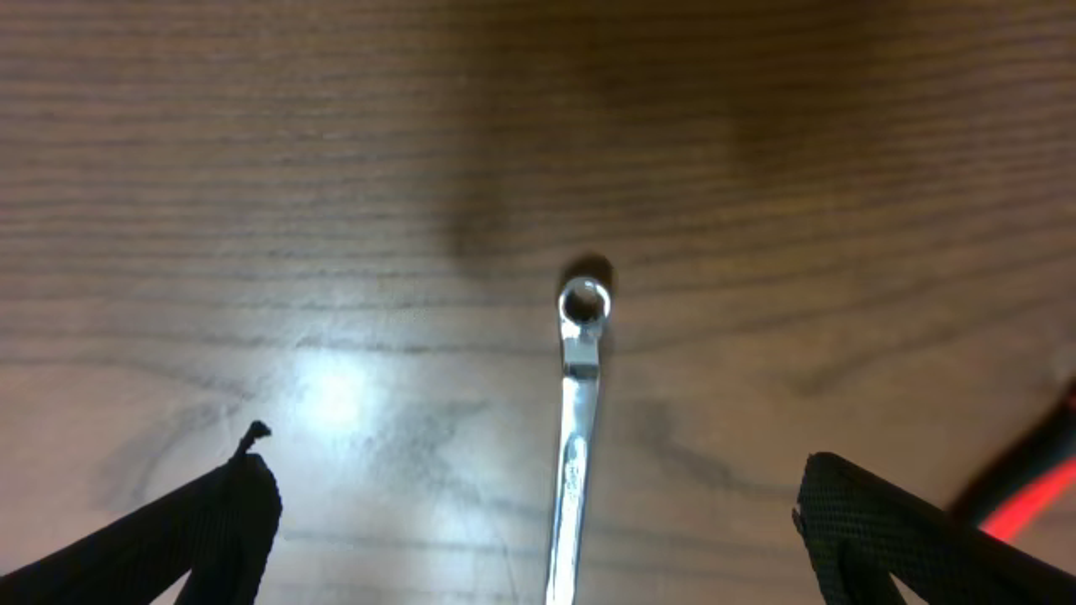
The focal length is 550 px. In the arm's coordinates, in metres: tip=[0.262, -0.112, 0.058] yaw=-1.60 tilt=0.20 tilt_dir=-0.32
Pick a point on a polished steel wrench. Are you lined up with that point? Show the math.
Polished steel wrench: pixel (584, 303)
Where the gripper would land: (520, 358)
Gap right in the picture ≈ 0.019 m
Gap up in the picture ≈ 0.017 m
Picture right, in the arm's axes = (cos(yaw), sin(yaw)) = (cos(-1.60), sin(-1.60)) = (-0.029, -1.000)
Picture up, in the arm's axes = (-sin(yaw), cos(yaw)) = (1.000, -0.029)
Move = gap right × picture right + gap up × picture up = 0.019 × (-0.029, -1.000) + 0.017 × (1.000, -0.029) = (0.016, -0.019) m
Target = tip + move = (0.262, -0.112) + (0.016, -0.019) = (0.278, -0.131) m
Length of the move = √(0.016² + (-0.019)²) = 0.025 m
Lined up (within 0.02 m)? 0.025 ≥ 0.02, so no
